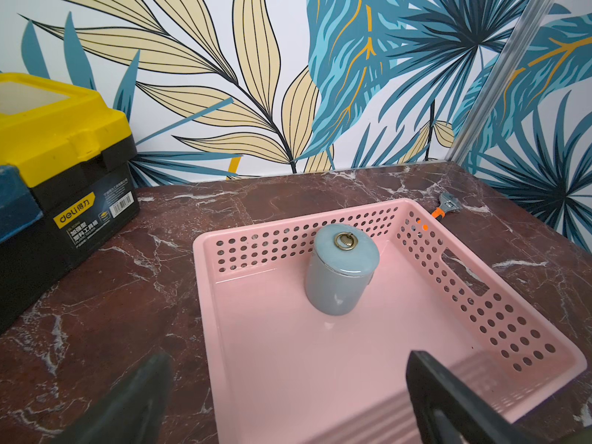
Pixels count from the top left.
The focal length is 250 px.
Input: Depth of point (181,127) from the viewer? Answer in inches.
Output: 18.1 in
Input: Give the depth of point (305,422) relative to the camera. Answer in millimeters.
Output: 245 mm
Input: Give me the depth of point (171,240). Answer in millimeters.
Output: 385 mm
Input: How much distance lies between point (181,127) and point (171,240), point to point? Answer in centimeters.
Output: 20.7 cm
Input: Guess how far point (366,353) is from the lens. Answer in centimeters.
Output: 30.3 cm
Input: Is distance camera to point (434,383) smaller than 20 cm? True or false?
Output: true
